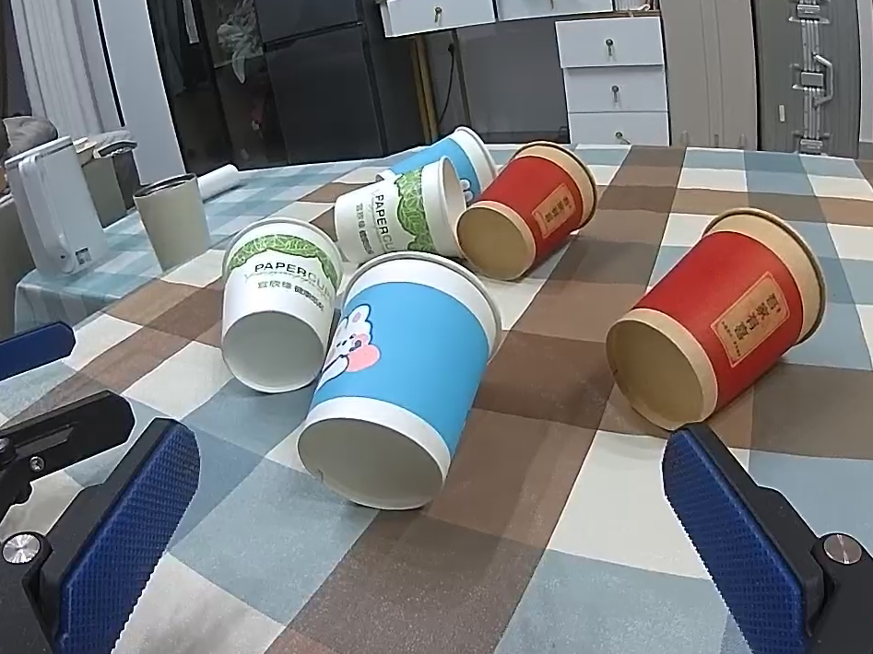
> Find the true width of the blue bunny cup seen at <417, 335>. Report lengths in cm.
6.0 centimetres
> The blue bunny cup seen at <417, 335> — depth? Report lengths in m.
0.220 metres
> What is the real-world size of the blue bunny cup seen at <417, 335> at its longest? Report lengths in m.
0.110 metres
